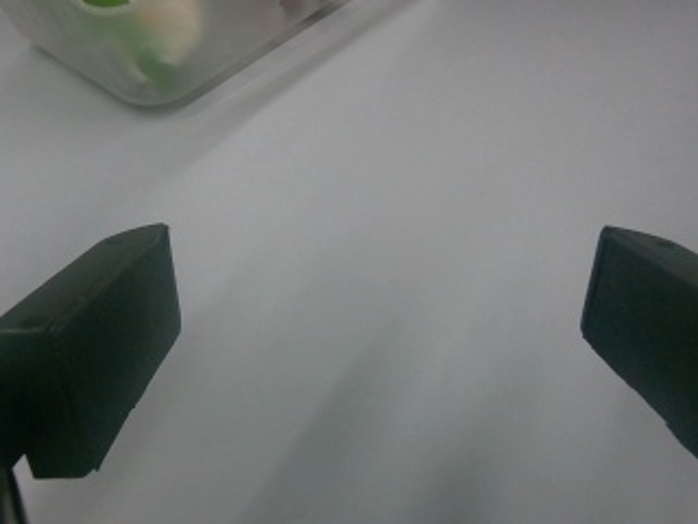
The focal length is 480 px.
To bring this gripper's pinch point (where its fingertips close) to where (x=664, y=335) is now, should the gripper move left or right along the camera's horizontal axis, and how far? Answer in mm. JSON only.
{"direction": "right", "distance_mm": 46}

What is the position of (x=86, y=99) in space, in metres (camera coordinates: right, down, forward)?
(-0.129, -0.080, 0.230)

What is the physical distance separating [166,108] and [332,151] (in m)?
0.09

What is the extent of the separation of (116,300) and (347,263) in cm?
9.5

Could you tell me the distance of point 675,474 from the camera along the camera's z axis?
11.9 cm

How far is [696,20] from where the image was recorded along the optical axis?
247 millimetres

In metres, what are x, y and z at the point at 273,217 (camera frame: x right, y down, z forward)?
(-0.028, -0.017, 0.179)

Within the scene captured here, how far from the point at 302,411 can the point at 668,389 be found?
0.295 ft

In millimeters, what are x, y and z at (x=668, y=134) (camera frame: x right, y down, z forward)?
(133, -53, 196)

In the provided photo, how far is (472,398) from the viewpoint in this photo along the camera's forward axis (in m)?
0.13

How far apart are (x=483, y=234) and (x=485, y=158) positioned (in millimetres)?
41

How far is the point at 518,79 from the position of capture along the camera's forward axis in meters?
0.22

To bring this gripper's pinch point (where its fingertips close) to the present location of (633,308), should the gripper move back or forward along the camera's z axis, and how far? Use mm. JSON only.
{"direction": "back", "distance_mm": 26}

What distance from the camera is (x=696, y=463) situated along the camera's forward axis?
12.1 cm

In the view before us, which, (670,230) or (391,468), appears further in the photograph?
(670,230)

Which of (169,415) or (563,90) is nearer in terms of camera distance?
(169,415)

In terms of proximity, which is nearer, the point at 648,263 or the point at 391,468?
the point at 648,263

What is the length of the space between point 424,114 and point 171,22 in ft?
0.37

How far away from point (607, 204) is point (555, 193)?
1.9 centimetres

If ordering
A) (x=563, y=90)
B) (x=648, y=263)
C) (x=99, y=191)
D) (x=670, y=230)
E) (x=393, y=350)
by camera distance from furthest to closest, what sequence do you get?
(x=563, y=90) → (x=99, y=191) → (x=670, y=230) → (x=393, y=350) → (x=648, y=263)

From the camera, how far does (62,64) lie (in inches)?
9.91

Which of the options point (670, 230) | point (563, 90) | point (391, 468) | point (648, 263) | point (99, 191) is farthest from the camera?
point (563, 90)

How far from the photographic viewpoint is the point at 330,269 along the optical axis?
6.41 inches

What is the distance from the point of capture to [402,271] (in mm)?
161

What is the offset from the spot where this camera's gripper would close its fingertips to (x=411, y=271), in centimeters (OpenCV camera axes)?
(1.6, 0.8, 5.3)

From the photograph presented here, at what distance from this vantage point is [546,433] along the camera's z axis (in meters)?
0.13

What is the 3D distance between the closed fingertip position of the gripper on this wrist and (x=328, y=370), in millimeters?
51
